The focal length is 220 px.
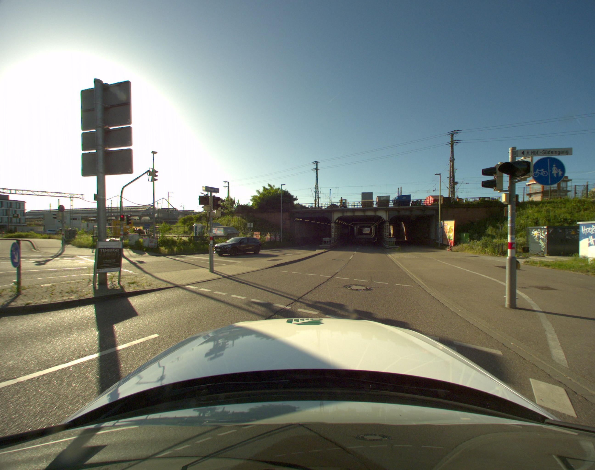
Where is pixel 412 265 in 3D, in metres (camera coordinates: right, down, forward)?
(5.89, 1.67, 11.84)

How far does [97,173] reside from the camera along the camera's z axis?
6434mm

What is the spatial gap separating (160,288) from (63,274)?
19.0ft

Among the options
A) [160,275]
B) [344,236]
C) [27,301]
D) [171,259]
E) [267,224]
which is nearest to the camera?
[27,301]

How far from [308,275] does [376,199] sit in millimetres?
28330

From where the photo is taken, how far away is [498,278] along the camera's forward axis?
25.1 ft

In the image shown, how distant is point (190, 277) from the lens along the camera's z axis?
26.8 feet

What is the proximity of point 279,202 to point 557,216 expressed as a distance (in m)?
32.2

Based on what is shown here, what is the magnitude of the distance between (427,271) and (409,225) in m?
43.3

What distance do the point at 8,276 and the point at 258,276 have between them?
895 cm

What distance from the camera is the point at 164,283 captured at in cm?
699

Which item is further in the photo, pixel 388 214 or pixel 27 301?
pixel 388 214

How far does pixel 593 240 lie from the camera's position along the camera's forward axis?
907 cm

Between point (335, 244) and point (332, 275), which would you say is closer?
point (332, 275)

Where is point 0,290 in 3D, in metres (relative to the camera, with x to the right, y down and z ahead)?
(-7.69, 1.44, 5.68)

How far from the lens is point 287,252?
21848mm

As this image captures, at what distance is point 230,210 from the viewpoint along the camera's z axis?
191 ft

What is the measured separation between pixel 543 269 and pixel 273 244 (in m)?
24.8

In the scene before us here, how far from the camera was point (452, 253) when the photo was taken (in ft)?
61.3

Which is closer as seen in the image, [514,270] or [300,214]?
[514,270]

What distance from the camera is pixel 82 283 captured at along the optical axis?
21.6 feet

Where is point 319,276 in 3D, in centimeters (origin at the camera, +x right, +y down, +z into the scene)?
(69, 160, 840)

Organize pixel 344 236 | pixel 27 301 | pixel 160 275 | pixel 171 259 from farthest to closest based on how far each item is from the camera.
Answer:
pixel 344 236, pixel 171 259, pixel 160 275, pixel 27 301
